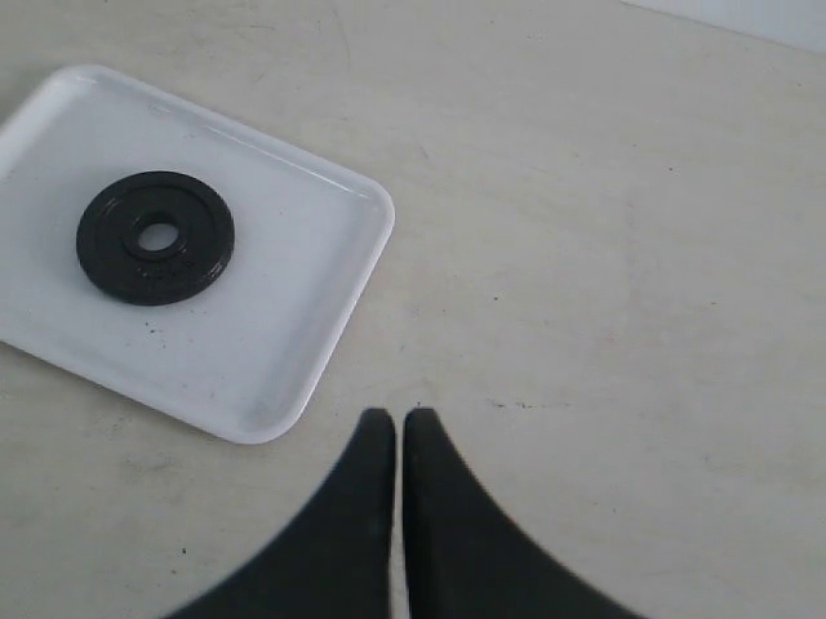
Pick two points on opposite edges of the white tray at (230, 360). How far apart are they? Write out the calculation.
Actual size ≈ 19.6 cm
Edge pixels: (106, 386), (223, 117)
Size in the image = √((223 - 106)² + (386 - 117)²) = 293 px
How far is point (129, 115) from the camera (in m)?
0.44
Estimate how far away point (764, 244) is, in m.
0.47
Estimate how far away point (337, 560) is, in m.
0.07
